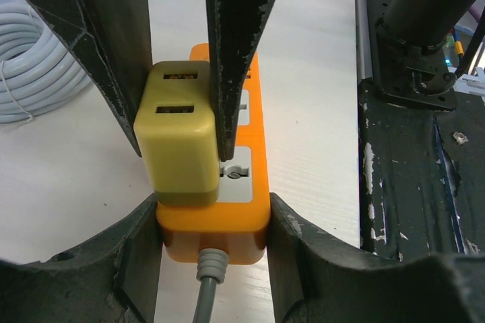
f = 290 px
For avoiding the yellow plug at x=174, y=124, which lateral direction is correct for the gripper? Right.
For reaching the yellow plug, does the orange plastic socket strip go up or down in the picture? Up.
